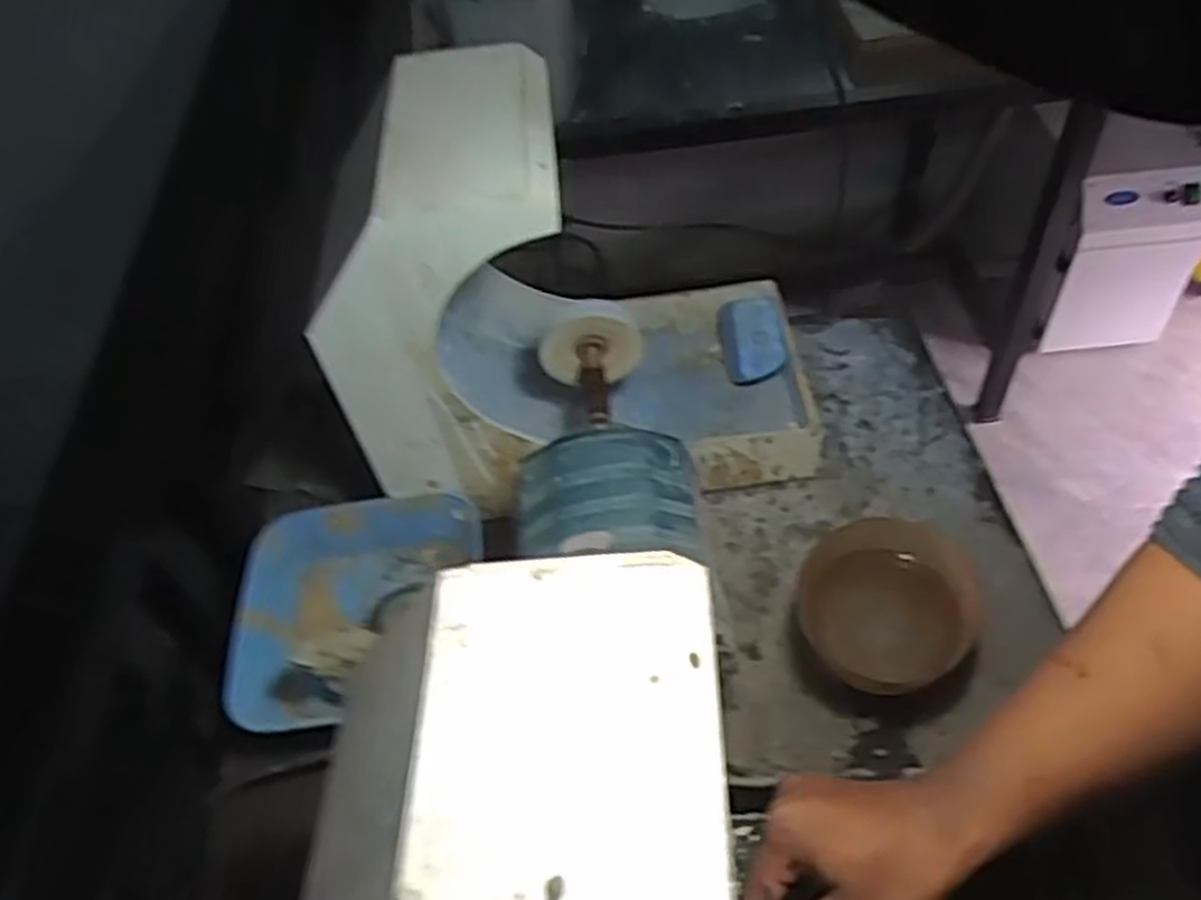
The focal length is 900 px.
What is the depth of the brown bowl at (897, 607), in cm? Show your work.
Edges: (793, 606), (978, 606)
Physical size ≈ 13.7 cm
Apparent size = 978 - 793 = 185 px
Depth = focal length * physical size / apparent size = 900 * 13.7 / 185 = 66.6 cm
